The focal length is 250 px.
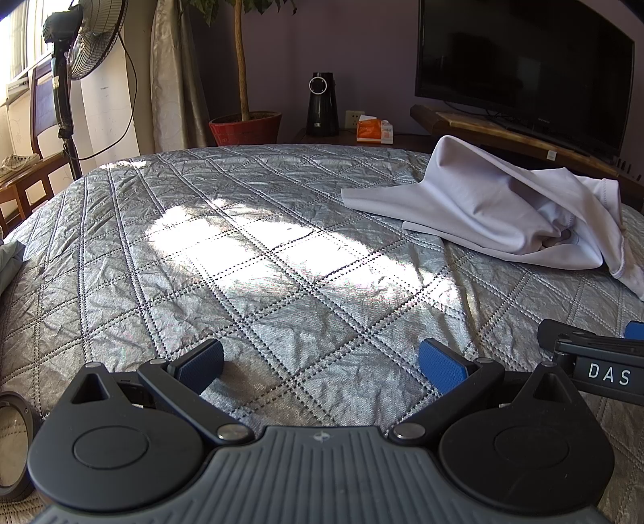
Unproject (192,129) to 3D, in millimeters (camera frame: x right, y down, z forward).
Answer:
(-480, -531, 860)

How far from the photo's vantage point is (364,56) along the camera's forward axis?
35.69 inches

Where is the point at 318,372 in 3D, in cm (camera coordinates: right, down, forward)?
(-0.1, 4.8, 12.5)

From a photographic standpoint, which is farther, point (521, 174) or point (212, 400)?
point (521, 174)

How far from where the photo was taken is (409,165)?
329 mm

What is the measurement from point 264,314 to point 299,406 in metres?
0.058

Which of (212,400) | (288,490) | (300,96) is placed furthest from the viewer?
(300,96)

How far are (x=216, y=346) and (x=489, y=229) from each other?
22.7cm

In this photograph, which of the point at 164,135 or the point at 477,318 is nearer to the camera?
the point at 477,318

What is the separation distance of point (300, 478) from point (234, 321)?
0.371 ft

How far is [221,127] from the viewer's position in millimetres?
776

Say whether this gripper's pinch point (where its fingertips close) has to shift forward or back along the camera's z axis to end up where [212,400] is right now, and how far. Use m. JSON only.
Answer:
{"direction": "back", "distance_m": 0.020}

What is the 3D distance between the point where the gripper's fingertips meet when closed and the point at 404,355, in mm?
44

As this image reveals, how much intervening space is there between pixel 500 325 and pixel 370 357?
9.0cm

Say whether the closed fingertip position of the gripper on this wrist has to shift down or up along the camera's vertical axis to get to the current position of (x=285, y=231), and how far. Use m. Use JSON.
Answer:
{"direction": "up", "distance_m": 0.066}

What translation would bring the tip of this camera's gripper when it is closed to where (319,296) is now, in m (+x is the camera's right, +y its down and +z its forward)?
(-0.001, -0.020, 0.033)

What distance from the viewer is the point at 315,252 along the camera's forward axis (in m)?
0.196

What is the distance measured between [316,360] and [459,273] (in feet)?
0.401

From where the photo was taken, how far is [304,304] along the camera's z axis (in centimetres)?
15.8

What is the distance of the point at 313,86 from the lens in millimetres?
840

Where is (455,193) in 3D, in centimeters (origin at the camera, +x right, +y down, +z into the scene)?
(12.4, -7.2, 22.8)

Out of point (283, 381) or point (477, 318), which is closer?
point (283, 381)

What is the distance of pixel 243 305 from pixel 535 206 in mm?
265

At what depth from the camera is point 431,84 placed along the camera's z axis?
72.8 cm

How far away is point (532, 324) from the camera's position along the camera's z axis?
0.471ft

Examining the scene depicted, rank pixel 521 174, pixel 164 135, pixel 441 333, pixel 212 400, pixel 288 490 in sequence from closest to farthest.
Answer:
pixel 288 490 → pixel 212 400 → pixel 441 333 → pixel 521 174 → pixel 164 135

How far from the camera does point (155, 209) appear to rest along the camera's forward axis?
250mm
